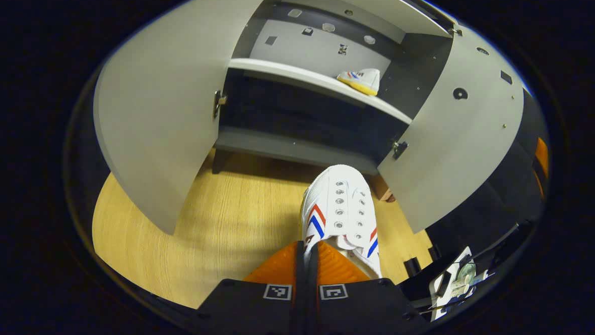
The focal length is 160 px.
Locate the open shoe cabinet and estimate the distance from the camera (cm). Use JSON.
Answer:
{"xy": [295, 149], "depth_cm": 41.4}

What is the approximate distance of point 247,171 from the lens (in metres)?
0.456

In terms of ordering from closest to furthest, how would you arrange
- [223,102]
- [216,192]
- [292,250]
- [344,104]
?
[292,250] → [223,102] → [216,192] → [344,104]

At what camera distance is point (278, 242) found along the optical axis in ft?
1.048

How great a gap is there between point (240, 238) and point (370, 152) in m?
0.506

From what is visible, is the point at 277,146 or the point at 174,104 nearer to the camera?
the point at 174,104

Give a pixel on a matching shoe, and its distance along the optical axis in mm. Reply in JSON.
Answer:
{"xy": [359, 80], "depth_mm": 318}

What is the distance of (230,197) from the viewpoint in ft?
1.219

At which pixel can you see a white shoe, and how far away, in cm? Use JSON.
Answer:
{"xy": [341, 207], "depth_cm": 14.6}

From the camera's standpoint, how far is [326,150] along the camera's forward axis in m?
0.467

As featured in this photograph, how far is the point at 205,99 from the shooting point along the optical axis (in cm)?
19.4

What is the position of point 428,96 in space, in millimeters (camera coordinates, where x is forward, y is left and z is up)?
(284, -350, 219)

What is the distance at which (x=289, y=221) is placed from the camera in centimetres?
37.2

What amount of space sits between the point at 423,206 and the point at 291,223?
33.3 cm

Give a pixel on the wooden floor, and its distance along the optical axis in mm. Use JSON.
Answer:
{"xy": [224, 237], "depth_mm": 287}

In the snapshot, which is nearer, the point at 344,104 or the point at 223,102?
the point at 223,102

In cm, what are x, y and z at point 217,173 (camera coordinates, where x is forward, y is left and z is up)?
(41.1, 22.2, -2.0)

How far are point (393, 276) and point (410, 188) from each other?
0.292m

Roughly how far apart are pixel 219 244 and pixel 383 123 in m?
0.609

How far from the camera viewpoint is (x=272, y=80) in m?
0.473

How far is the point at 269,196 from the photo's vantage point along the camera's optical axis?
0.414m
